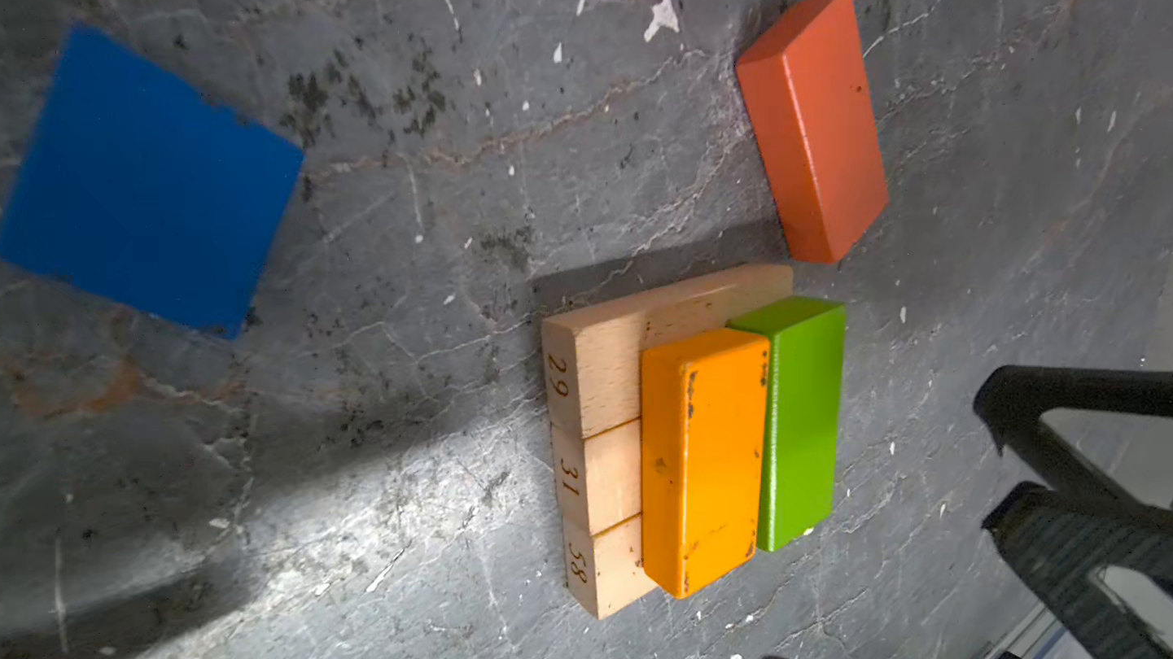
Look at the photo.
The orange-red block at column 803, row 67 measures 1.4 inches across.
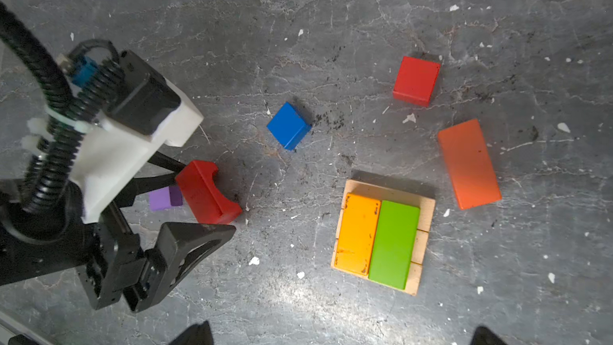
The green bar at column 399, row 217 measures 1.2 inches across.
